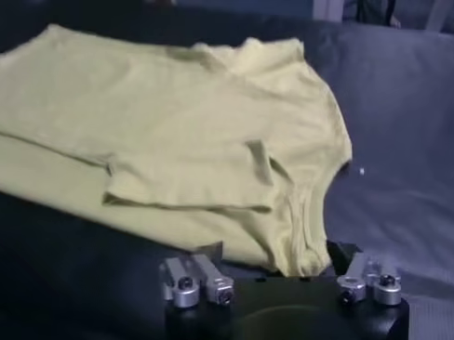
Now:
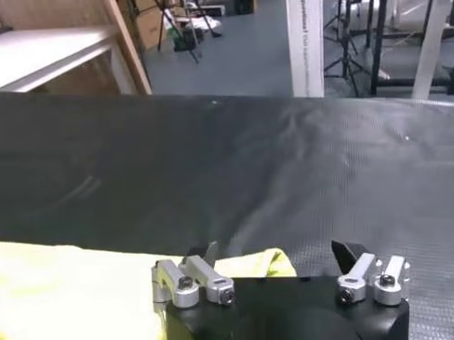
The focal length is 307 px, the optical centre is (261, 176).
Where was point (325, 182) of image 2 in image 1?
[353, 80]
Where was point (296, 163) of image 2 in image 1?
[332, 67]
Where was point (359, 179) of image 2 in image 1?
[377, 80]
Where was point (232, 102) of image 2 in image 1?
[278, 19]
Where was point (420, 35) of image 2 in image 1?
out of view
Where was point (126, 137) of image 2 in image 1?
[195, 37]
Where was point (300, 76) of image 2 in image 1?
[321, 10]
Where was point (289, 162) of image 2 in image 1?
[327, 65]
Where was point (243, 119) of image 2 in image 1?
[289, 33]
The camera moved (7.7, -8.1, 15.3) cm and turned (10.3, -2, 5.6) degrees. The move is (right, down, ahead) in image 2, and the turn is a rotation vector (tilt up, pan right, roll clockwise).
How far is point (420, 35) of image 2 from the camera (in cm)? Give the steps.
Match in image 1: out of view, so can't triangulate
Estimated depth: about 290.4 cm
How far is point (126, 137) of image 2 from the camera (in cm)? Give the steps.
Match in image 1: (195, 37)
Lens distortion: small
Corrected for the turn = (195, 37) rotated by (-10.3, 2, -5.6) degrees = (200, 106)
Disparity in x = 200 - 126 = 74 px
Pixels from centre = 200 - 261 = -61 px
Depth = (focal length * move right - pixels from centre * move ahead) / disparity = (307 * 7.7 - (-61) * 15.3) / 74 = (2363.9 - (-933.3)) / 74 = 3297.2 / 74 = 44.6 cm
